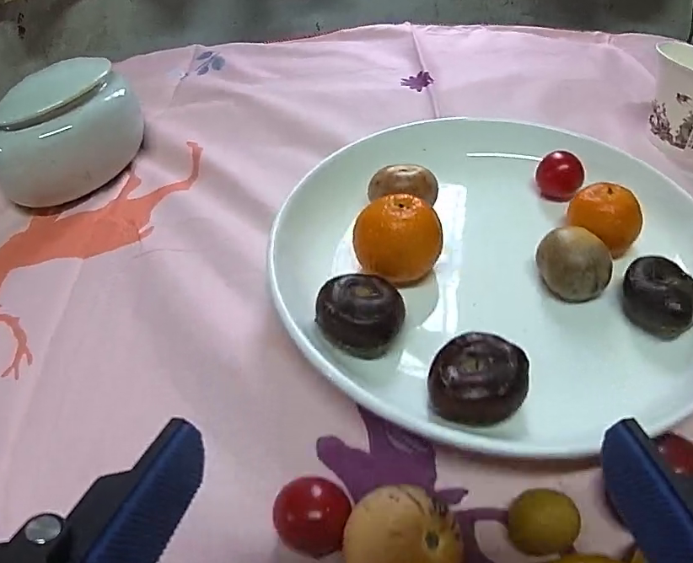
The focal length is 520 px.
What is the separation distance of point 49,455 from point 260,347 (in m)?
0.12

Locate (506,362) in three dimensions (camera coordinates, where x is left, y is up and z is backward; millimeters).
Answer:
(-64, -33, -200)

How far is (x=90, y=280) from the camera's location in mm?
293

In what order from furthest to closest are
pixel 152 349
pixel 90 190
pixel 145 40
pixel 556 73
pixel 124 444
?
1. pixel 145 40
2. pixel 556 73
3. pixel 90 190
4. pixel 152 349
5. pixel 124 444

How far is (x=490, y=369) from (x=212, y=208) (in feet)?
0.70

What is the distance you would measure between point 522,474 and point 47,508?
209 mm

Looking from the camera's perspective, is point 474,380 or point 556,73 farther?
point 556,73

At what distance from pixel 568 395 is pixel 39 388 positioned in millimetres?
264

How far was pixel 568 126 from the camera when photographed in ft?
1.27

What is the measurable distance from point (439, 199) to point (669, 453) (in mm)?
208

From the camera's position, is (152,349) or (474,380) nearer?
(474,380)

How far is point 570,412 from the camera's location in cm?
20.6

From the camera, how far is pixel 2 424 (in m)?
0.22

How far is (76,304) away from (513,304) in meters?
0.25

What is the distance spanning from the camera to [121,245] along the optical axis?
0.31 metres

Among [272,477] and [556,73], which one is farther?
[556,73]

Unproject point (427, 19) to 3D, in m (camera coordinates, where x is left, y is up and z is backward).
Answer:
(-0.152, 0.528, -0.941)

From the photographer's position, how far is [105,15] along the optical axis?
0.87 metres

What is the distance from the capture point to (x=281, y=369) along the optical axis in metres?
0.24

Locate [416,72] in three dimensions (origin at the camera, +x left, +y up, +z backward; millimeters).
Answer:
(-63, 197, -457)

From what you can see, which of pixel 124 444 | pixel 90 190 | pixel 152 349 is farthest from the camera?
pixel 90 190

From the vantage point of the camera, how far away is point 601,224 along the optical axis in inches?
10.18

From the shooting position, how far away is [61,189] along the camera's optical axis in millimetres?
344
